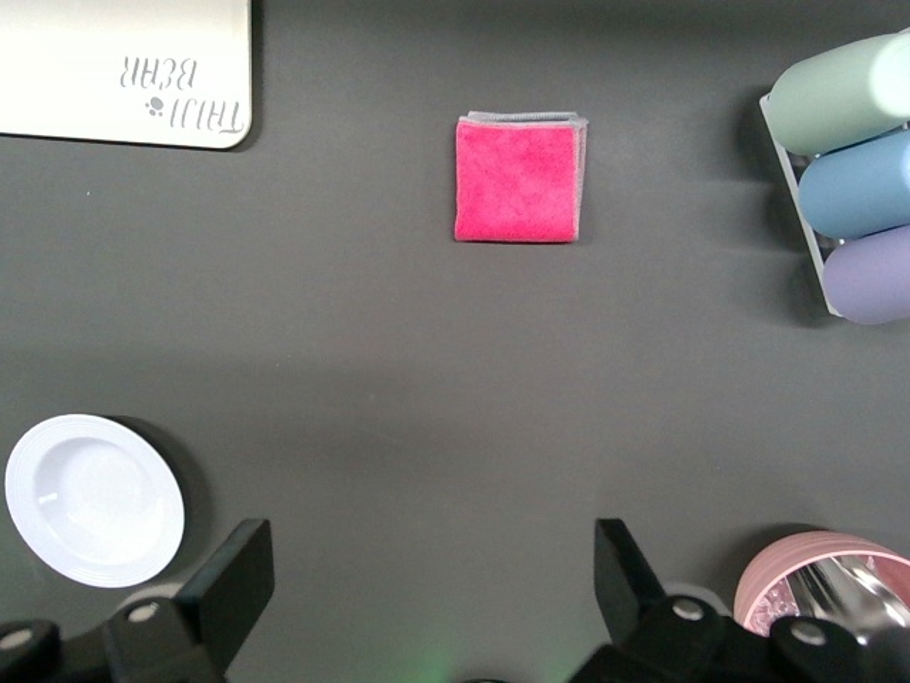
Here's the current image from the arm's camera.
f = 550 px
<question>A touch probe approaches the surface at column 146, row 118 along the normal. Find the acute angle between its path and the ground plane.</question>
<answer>about 90°</answer>
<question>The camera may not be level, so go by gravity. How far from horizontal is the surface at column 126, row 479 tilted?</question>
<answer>about 3°</answer>
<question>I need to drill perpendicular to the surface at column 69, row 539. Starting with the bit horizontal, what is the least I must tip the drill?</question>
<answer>about 64°</answer>
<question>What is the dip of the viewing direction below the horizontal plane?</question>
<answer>about 76°</answer>
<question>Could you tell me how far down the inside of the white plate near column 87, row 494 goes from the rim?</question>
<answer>about 27 mm</answer>
